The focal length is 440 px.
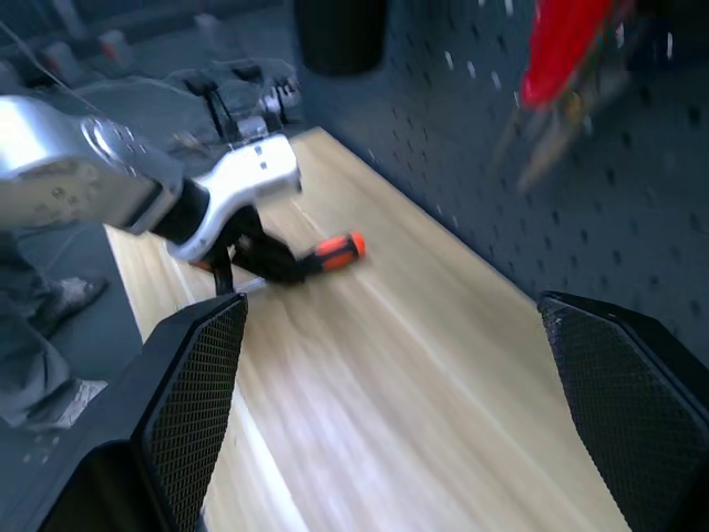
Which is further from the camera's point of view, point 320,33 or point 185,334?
point 320,33

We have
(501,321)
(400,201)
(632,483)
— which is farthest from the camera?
(400,201)

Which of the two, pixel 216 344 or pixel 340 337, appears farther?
pixel 340 337

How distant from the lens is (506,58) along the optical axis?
0.875 ft

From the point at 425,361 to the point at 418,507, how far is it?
0.101m

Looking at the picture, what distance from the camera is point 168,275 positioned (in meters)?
0.417

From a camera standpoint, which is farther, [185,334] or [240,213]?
[240,213]

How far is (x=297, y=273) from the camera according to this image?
1.273 feet

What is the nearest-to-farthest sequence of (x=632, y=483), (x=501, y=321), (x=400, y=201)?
1. (x=632, y=483)
2. (x=501, y=321)
3. (x=400, y=201)

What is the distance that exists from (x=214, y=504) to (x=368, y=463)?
0.102 m

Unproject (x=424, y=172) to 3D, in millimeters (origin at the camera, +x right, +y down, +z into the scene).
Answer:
(72, -89, 417)

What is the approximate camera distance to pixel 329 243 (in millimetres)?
400

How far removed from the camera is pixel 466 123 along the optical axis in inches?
12.98

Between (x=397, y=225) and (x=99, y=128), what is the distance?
10.57 inches

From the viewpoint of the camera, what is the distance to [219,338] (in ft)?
0.281

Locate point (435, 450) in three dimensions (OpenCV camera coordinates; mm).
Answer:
(57, 123, 287)

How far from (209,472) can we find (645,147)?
244 mm

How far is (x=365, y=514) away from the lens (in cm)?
26.6

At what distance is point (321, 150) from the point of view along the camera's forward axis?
1.768ft

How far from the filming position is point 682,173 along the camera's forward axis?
0.208 metres

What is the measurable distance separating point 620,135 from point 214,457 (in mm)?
245

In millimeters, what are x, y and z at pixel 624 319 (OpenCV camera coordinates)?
(49, 10, 77)

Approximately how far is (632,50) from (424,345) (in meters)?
0.229
